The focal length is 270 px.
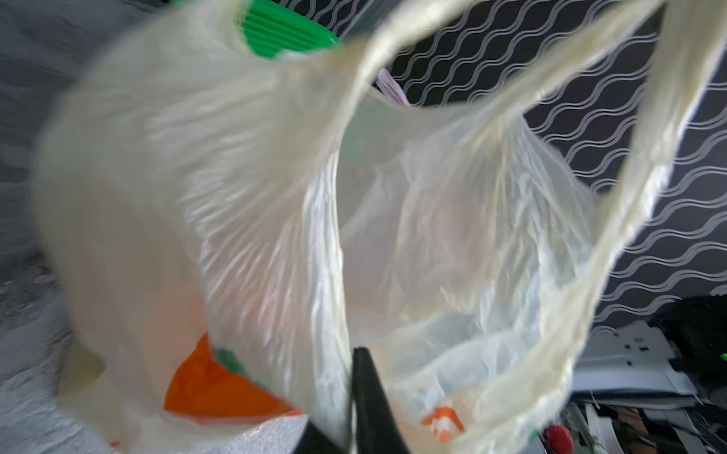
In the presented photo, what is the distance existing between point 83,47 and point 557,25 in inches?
30.37

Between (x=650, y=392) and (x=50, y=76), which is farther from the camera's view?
(x=650, y=392)

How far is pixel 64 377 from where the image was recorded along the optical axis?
0.206 meters

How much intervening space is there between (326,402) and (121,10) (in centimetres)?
52.6

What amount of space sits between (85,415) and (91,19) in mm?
409

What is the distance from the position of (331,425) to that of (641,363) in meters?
0.448

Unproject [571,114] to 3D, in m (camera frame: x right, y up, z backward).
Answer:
(0.425, 0.218, -0.552)

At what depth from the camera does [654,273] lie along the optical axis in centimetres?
56.2

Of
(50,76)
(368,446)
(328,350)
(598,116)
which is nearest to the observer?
(368,446)

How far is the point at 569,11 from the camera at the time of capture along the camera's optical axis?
51.2 cm

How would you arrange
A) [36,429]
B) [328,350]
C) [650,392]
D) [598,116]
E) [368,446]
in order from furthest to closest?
[598,116]
[650,392]
[36,429]
[328,350]
[368,446]

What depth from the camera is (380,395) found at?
0.239 ft

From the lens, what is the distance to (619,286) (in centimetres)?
59.8

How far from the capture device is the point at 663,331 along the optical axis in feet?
1.123

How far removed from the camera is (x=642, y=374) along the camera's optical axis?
1.103 ft

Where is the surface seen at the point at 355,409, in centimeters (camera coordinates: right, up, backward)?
(-0.2, -4.4, -7.1)

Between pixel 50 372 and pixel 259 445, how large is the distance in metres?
0.190

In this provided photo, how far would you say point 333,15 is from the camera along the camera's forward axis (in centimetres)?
64.1

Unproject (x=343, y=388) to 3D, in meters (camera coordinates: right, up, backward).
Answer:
(-0.006, -0.042, -0.076)

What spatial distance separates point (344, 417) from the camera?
6.9 centimetres

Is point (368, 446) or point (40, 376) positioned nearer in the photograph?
point (368, 446)

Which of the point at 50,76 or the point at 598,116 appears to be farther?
the point at 598,116

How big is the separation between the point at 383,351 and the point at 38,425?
25.3 centimetres
